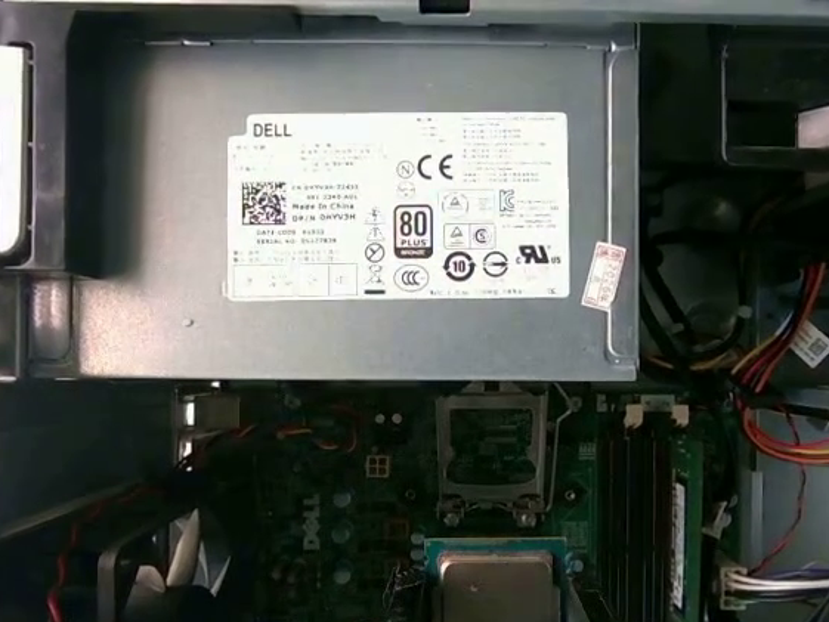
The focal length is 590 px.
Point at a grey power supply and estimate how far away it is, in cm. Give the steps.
Pixel: (361, 209)
Edges: (104, 202), (636, 202)
Size in the image = 636 − 104 = 532 px
Physical size ≈ 12.1 cm
Depth = focal length × physical size ÷ size in the image = 590 × 12.1 ÷ 532 = 13.4 cm
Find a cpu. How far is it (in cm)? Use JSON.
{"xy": [497, 610], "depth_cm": 15.0}
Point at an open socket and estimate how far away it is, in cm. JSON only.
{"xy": [491, 442], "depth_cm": 27.3}
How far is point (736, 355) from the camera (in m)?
0.258
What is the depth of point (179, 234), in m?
0.131
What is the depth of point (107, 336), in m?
0.131
